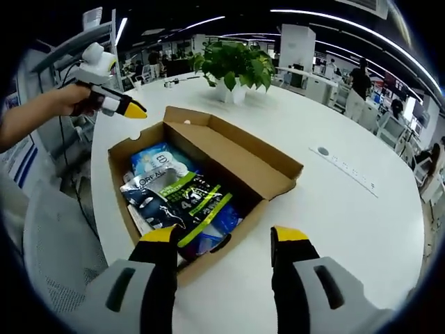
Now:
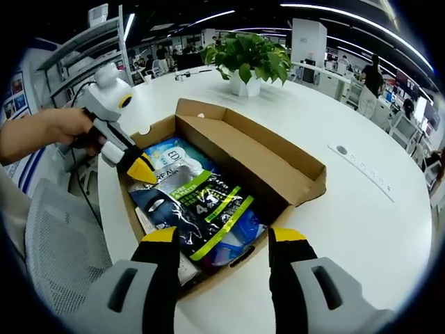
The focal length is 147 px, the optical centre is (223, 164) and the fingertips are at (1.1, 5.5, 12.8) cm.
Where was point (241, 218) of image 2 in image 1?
[221, 212]
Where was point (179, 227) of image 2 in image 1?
[167, 220]
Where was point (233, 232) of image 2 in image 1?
[213, 224]
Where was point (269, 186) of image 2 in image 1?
[246, 184]
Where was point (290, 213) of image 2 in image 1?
[264, 207]
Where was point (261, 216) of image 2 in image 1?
[238, 210]
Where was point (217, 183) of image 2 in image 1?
[200, 182]
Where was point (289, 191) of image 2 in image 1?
[264, 188]
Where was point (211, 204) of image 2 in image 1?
[194, 201]
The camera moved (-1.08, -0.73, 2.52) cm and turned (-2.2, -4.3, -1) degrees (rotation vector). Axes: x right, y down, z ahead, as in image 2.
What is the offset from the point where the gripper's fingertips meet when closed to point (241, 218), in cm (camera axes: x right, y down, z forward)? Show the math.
Match in image 1: (221, 212)
Lens distortion: too large to triangulate
Estimated depth ≈ 17.1 cm
Right of the camera ≈ 2.2 cm
Down from the camera ≈ 6.7 cm
Offset = (right, down, depth) - fingertips = (2.2, 6.7, 17.1) - (1.1, 5.5, 12.8) = (1.1, 1.2, 4.3) cm
Between the fingers? no
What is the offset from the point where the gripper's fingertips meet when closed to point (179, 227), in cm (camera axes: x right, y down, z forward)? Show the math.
Match in image 1: (167, 220)
Lens distortion: small
With the camera's turn undone = (167, 220) rotated by (2.2, 4.3, 1) degrees = (179, 211)
Disparity in y = 211 - 227 = -16 px
Pixels from centre = 211 - 164 = 47 px
Depth = (focal length * move down - pixels from centre * move ahead) / disparity = (147 * (-0.73) - 47 * 2.52) / (-16) = (-107.31 - 118.44) / (-16) = -225.75 / (-16) = 14.1 cm
Right of the camera ≈ -4.6 cm
Down from the camera ≈ 6.6 cm
Offset = (right, down, depth) - fingertips = (-4.6, 6.6, 14.1) - (1.1, 5.5, 12.8) = (-5.7, 1.1, 1.3) cm
Between the fingers? no
